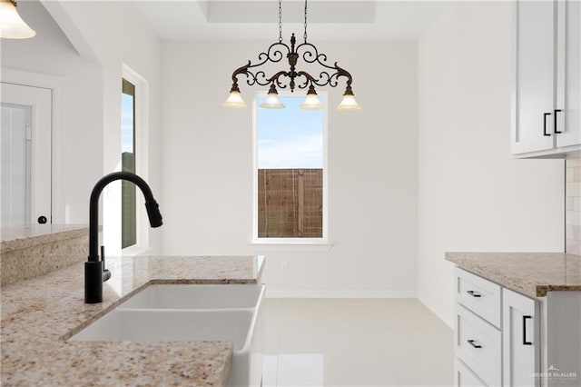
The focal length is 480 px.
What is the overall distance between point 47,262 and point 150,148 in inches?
135

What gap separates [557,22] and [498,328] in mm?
1340

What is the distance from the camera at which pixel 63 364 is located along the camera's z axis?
92 cm

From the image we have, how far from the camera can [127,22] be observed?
4410 mm

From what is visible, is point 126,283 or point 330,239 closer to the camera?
point 126,283

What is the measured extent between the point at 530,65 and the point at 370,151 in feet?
10.8

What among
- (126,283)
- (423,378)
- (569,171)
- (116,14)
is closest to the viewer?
(126,283)

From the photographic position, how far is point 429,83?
202 inches

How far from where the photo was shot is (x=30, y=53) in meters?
3.74

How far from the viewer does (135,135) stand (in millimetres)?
5086

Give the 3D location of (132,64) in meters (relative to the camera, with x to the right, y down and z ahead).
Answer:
(-1.49, -1.22, 4.59)

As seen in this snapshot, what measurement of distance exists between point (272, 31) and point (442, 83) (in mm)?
1912

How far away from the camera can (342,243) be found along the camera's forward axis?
5.64 meters

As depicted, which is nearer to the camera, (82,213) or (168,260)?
(168,260)

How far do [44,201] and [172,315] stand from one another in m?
2.71

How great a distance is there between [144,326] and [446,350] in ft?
9.81

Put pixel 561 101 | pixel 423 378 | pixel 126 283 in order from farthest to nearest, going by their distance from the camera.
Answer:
pixel 423 378
pixel 561 101
pixel 126 283

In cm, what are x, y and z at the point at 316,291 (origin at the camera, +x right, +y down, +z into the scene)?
(30, 113, 563)

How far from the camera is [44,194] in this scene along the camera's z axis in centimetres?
372

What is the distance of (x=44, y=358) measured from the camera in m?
0.95

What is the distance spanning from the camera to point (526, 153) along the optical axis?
7.90ft

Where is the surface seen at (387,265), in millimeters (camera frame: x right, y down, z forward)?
(1121, 836, 5621)

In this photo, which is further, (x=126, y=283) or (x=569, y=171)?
(x=569, y=171)
